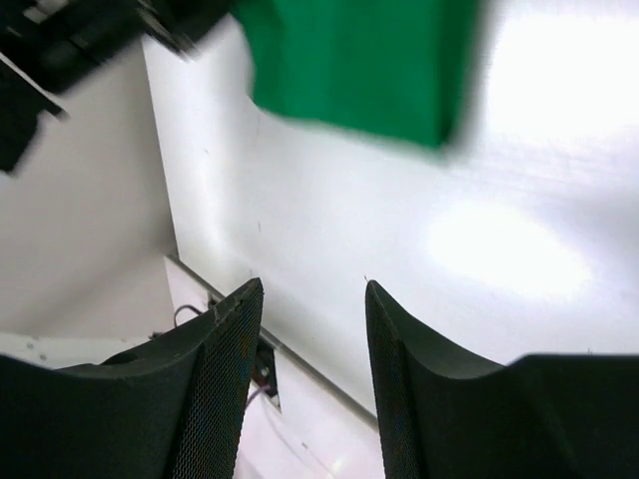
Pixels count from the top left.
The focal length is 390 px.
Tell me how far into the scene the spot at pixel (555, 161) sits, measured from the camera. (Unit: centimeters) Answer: Approximately 22.6 cm.
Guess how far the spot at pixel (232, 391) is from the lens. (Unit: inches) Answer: Approximately 4.1 in.
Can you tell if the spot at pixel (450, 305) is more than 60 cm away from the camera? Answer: No.
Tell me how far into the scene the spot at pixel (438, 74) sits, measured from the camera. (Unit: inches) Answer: Approximately 10.0 in.
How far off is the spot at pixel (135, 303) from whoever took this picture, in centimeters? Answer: Approximately 80.9 cm.
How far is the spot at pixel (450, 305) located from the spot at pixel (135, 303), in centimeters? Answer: Approximately 70.9 cm.
